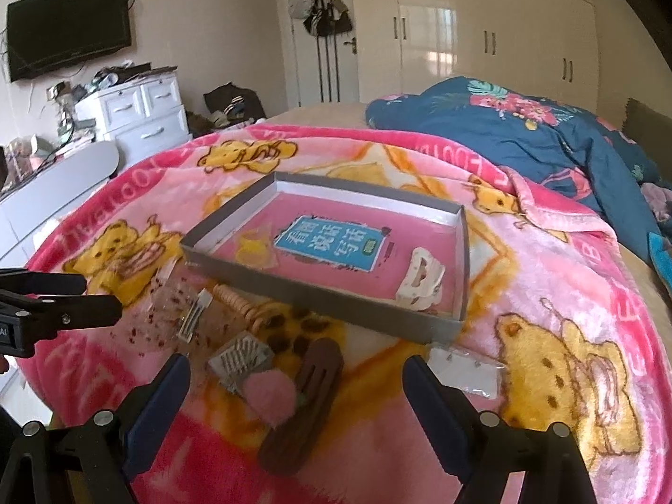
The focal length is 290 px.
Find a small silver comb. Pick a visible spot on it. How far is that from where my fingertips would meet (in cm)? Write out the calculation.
Where the fingertips would meet: pixel (299, 361), depth ≈ 12.9 cm
Small silver comb: pixel (242, 360), depth ≈ 21.0 cm
Forward = object depth − fingertip depth = 21.0 − 12.9 = 8.1 cm
Right of the fingertips ≈ -4.2 cm
Down from the fingertips ≈ 2.3 cm
Total distance = √(forward² + right² + down²) = √(8.1² + (-4.2)² + 2.3²) = 9.4 cm
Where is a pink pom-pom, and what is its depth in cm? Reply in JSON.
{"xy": [271, 392], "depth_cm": 17.9}
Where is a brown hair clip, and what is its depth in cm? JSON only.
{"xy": [303, 410], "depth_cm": 18.9}
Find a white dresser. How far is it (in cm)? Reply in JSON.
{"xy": [138, 108], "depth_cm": 111.8}
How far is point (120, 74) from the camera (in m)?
0.993
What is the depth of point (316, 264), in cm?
32.6
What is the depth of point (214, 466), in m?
0.165
